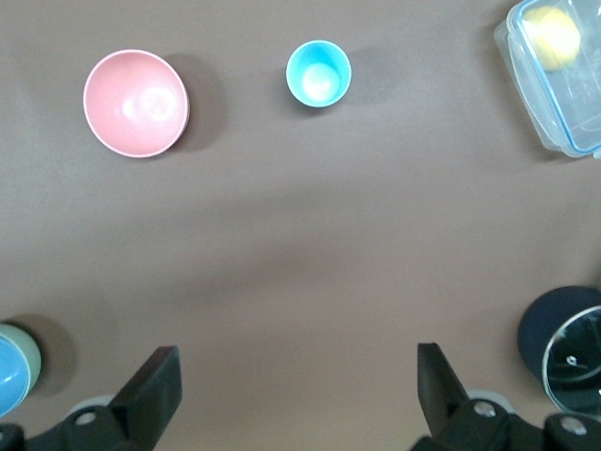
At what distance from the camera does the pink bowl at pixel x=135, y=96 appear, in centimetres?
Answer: 54.5 centimetres.
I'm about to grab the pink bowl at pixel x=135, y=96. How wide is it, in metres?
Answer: 0.134 metres.
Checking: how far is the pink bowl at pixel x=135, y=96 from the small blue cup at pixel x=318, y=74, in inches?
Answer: 9.9 inches.
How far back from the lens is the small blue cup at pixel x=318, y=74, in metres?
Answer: 0.548 metres.
